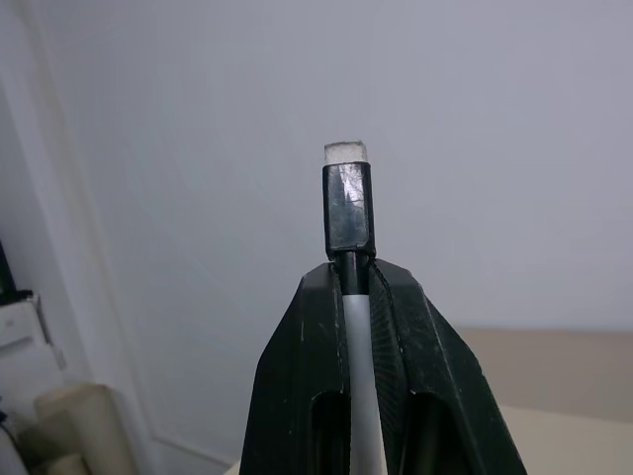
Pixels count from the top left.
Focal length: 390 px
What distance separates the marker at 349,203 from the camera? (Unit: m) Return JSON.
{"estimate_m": 0.102}
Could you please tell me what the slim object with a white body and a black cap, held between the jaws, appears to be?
A marker with an eraser tip
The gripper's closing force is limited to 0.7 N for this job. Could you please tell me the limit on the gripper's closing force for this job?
0.7 N
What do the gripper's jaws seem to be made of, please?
They seem to be made of hard plastic or coated metal.
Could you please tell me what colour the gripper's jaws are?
The gripper's jaws are black.
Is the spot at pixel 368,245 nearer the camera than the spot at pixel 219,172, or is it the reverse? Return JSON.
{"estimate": "spot at pixel 368,245"}
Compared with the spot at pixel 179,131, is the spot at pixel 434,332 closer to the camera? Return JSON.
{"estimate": true}
